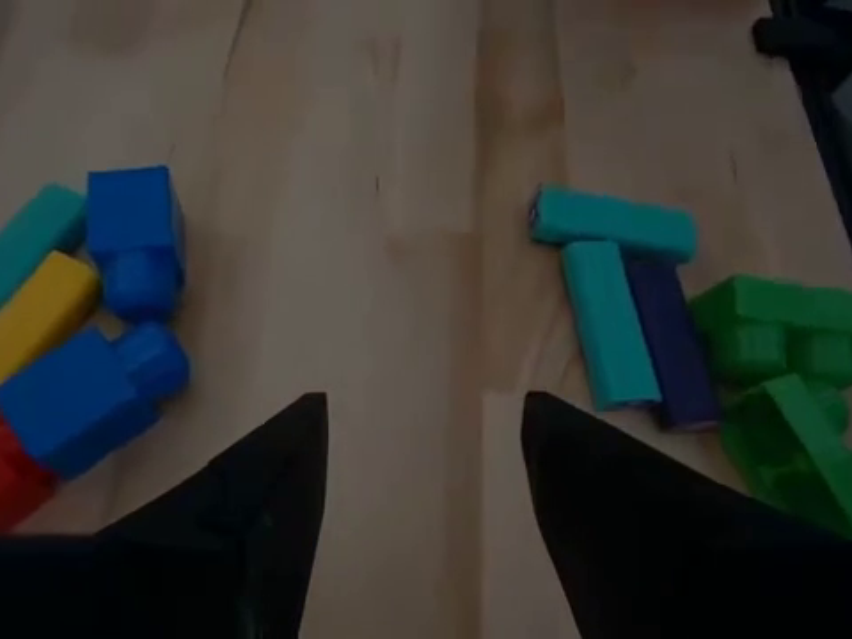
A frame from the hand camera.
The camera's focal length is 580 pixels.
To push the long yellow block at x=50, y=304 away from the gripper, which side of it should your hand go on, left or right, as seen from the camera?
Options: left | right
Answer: right
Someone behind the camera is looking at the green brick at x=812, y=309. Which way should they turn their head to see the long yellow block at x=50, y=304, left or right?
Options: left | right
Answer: left
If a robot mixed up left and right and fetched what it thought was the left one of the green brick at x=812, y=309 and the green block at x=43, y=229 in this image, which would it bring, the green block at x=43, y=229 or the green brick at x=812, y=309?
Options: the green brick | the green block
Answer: the green brick
